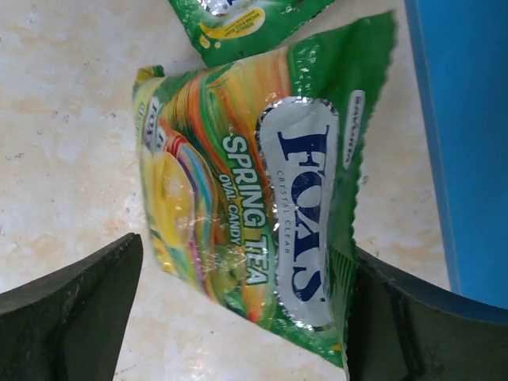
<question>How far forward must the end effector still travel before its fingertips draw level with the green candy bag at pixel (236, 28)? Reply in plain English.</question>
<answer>Looking down the gripper's axis, the fingertips are behind the green candy bag at pixel (236, 28) by 0.110m.</answer>
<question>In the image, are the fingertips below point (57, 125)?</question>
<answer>Yes.</answer>
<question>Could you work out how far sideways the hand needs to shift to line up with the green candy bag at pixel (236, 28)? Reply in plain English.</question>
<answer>To be in line with the green candy bag at pixel (236, 28), the fingertips should slide 0.002m right.</answer>
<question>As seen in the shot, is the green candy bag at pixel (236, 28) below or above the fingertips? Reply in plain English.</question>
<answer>The green candy bag at pixel (236, 28) appears above the fingertips in the shot.</answer>
